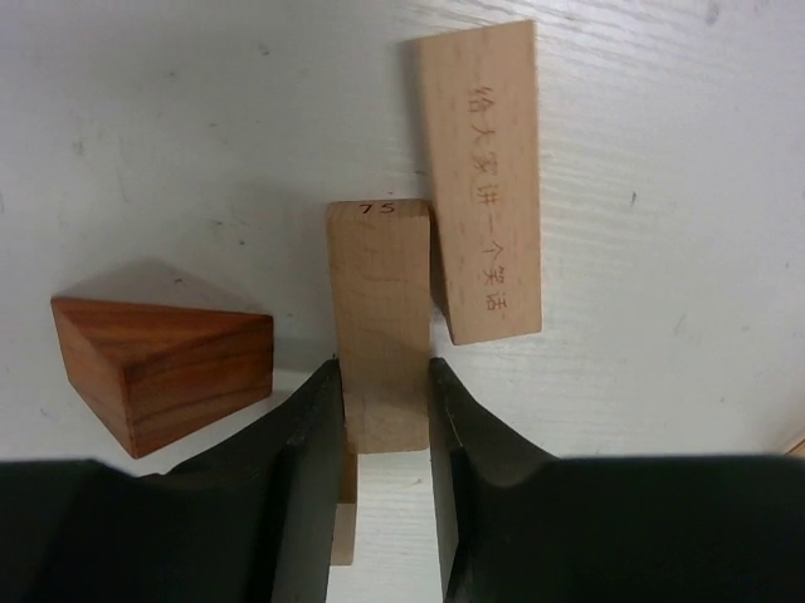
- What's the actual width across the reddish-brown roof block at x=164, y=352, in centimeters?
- Maybe 3.8 centimeters.
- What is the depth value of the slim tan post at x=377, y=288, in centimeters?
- 12.2 centimeters or so.
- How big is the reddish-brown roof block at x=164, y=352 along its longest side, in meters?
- 0.056 meters or so.
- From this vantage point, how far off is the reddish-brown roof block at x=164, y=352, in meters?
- The depth is 0.120 meters.
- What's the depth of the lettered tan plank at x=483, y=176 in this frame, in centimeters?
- Looks like 11.3 centimeters.
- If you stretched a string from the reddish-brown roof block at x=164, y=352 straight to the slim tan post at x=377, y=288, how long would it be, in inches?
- The distance is about 2.1 inches.
